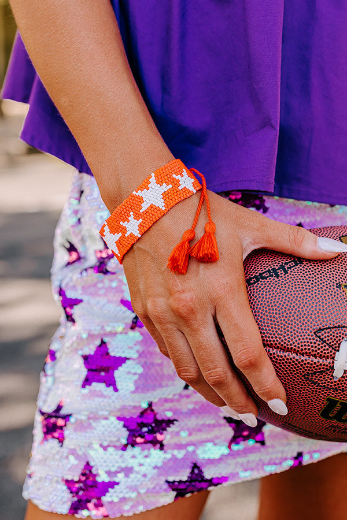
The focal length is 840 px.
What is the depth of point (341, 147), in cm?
60.2
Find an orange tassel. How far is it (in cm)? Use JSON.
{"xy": [181, 253], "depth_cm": 50.3}
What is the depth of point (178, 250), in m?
0.504
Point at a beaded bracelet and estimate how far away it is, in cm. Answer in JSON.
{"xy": [155, 208], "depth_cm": 52.0}
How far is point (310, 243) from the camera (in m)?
0.550
